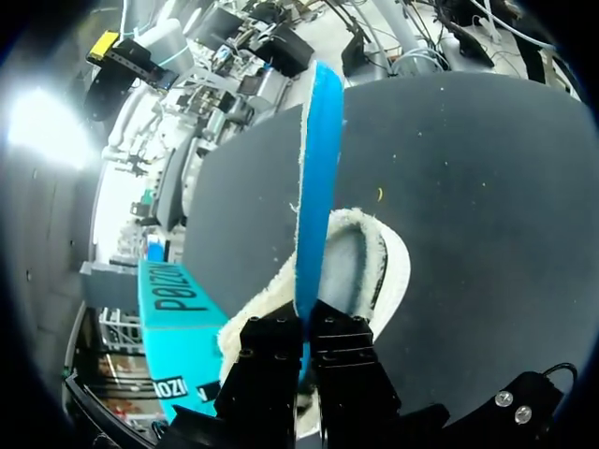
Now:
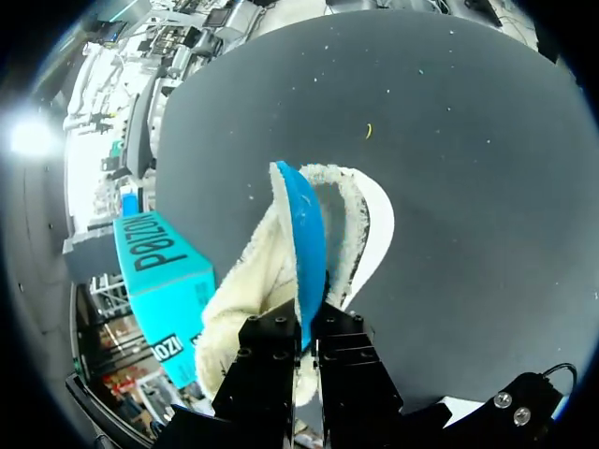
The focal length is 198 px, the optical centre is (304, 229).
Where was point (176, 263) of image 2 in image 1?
[196, 313]
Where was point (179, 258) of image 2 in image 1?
[199, 309]
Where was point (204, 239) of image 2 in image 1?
[227, 296]
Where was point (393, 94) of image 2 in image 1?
[400, 154]
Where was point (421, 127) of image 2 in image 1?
[426, 181]
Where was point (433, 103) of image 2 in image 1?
[434, 156]
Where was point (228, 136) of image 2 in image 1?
[258, 200]
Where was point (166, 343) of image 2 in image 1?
[170, 383]
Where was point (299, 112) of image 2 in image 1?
hidden
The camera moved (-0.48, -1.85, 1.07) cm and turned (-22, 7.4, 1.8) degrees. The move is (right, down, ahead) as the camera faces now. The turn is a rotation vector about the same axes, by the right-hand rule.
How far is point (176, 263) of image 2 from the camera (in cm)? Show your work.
Match in image 1: (196, 313)
Lens distortion: too large to triangulate
Depth by eye ≈ 27.9 cm
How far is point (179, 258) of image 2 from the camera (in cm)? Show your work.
Match in image 1: (199, 309)
Lens distortion: too large to triangulate
Depth by eye ≈ 29.3 cm
